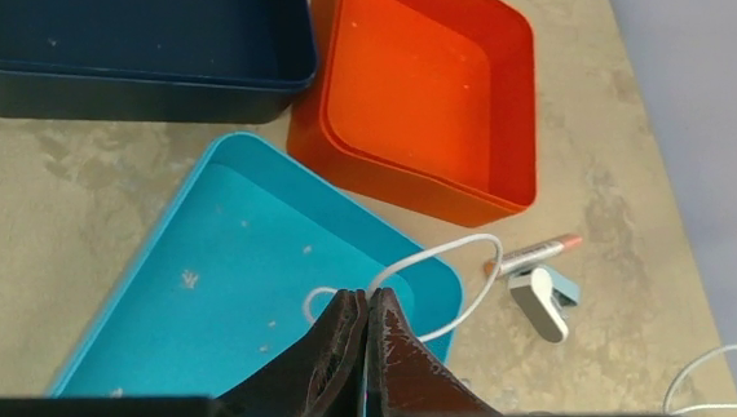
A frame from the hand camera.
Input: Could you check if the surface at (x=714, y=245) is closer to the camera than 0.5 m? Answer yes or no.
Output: no
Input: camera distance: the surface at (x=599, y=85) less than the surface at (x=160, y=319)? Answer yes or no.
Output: no
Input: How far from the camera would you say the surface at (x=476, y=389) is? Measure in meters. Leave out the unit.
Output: 0.418
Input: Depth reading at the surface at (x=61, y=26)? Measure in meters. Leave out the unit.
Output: 0.328
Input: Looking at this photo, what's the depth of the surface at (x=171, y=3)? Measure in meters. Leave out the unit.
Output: 0.368
